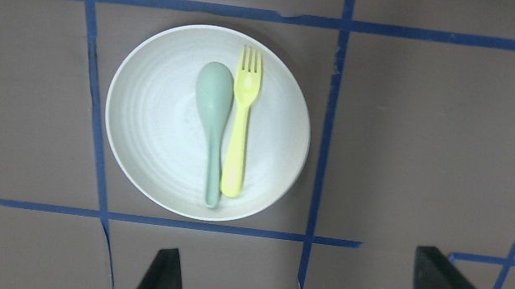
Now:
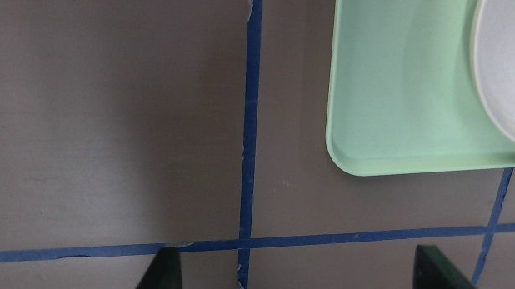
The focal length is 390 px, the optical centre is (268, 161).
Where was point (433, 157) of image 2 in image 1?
out of view
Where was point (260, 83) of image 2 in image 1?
out of view
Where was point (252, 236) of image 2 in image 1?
[356, 18]
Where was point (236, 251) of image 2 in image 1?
[339, 31]
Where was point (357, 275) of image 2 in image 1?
[449, 83]
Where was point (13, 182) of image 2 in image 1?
out of view
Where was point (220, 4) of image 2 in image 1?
out of view
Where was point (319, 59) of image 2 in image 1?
out of view
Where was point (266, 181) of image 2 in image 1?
out of view
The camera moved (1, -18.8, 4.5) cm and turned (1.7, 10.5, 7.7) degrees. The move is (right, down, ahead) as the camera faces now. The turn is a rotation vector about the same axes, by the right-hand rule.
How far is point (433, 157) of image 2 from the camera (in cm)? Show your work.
Same point in image 1: out of view, so can't triangulate
Estimated depth ≈ 32.9 cm
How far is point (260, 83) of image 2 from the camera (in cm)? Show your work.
Same point in image 1: out of view, so can't triangulate
Estimated depth ≈ 28.0 cm
